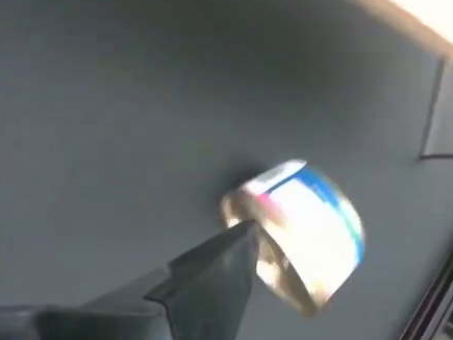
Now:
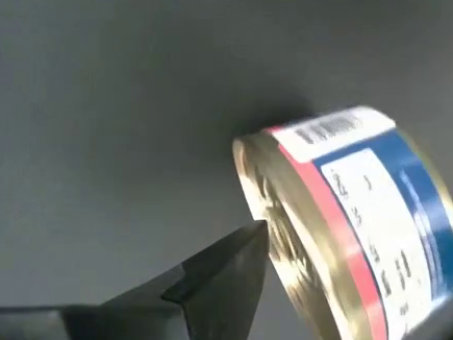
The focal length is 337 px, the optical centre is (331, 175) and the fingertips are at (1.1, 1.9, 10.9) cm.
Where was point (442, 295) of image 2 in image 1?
[359, 256]
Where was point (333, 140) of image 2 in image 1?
[275, 179]
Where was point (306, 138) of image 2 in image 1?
[262, 181]
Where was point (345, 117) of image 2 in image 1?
[281, 166]
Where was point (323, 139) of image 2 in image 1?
[270, 179]
